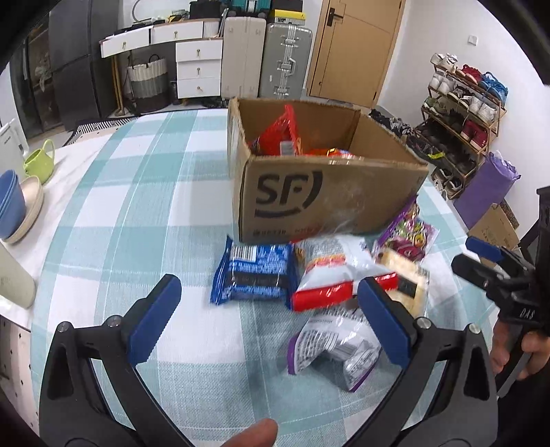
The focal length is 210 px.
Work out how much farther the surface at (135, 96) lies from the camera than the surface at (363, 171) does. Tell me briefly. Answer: Around 145.6cm deeper.
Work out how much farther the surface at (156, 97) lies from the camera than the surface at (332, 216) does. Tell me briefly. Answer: Around 148.0cm deeper.
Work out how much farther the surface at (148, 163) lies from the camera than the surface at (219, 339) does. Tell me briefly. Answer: Around 17.6cm deeper.
